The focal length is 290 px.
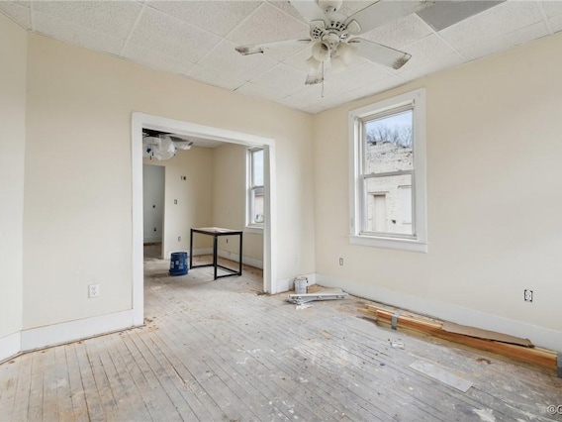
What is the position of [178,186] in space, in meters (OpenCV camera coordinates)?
(-2.44, -0.58, 7.02)

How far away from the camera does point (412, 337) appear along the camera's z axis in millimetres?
2657

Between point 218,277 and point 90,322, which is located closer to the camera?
point 90,322

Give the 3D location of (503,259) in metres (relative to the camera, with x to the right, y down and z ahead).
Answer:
(2.04, 0.44, 2.57)

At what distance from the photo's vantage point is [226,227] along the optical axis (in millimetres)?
6877

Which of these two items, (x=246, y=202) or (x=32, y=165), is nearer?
(x=32, y=165)

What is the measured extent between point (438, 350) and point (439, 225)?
125 cm

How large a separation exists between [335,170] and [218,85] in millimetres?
1908

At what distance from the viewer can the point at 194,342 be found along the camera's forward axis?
2.62 meters

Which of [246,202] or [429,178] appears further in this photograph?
[246,202]

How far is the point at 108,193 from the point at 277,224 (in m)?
2.04

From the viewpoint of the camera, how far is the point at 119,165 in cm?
288

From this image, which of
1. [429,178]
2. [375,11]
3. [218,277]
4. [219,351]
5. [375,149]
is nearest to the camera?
[375,11]

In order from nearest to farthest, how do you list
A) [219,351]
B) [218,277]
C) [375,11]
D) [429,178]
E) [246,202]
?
[375,11]
[219,351]
[429,178]
[218,277]
[246,202]

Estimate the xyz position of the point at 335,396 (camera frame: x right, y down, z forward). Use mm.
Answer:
(353, 1187, 1835)

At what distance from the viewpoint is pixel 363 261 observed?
379 centimetres

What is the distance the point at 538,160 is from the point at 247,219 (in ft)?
16.0

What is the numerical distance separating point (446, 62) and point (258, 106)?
2.21 meters

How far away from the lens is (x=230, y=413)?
1708 mm

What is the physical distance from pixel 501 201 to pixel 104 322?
386cm

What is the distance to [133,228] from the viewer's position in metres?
2.95

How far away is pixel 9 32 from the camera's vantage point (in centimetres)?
232

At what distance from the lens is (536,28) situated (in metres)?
2.20
